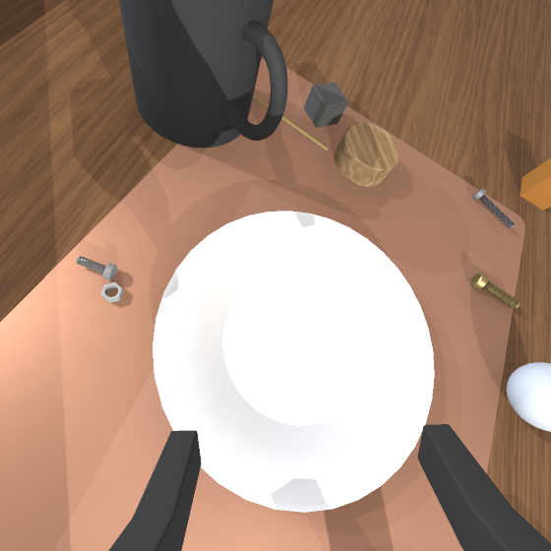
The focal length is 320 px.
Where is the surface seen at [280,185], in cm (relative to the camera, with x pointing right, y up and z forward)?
(0.4, 6.9, 24.2)

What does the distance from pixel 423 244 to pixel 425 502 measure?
0.579 ft

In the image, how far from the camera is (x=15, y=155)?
19.8 cm

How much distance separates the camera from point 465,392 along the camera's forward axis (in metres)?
0.219

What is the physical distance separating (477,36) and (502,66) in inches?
2.08

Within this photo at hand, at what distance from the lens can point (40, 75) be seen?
0.224m

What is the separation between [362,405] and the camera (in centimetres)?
19.0

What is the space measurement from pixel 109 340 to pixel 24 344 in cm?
4.0

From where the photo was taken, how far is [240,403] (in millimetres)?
174

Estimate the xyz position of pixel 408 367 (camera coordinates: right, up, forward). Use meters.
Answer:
(0.084, -0.058, 0.199)

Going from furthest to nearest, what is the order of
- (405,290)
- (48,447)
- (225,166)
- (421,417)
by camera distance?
(225,166) → (405,290) → (421,417) → (48,447)

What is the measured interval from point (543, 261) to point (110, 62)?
1.317ft

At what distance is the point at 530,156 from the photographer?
343mm

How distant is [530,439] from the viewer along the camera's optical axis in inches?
8.61

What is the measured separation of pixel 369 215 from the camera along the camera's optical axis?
25.4cm

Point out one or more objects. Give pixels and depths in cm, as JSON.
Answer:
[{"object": "ball", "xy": [531, 394], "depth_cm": 19.8}, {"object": "mug", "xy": [203, 68], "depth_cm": 17.9}, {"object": "plate", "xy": [294, 360], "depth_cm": 19.2}, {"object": "bolt", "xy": [98, 267], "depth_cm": 18.0}, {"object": "nut", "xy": [107, 288], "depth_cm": 18.1}, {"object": "cylinder", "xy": [366, 154], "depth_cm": 24.7}]

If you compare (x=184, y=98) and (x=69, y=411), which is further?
(x=184, y=98)

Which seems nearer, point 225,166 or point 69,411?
point 69,411
